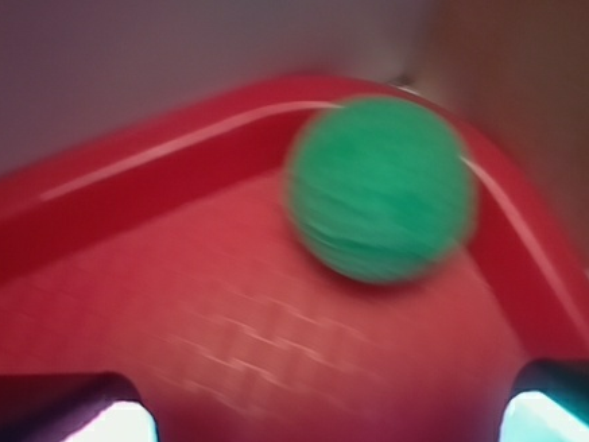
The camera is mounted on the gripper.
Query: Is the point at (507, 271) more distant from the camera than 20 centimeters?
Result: No.
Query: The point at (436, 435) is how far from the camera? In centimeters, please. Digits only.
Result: 10.4
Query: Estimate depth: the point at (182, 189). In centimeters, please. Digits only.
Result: 12.2
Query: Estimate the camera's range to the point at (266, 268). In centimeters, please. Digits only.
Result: 12.0
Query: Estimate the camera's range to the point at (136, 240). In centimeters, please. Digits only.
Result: 12.2
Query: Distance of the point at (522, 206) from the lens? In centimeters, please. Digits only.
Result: 10.8
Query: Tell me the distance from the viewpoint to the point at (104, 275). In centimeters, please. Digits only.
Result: 11.9
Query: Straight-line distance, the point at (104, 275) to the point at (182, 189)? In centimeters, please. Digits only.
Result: 3.1
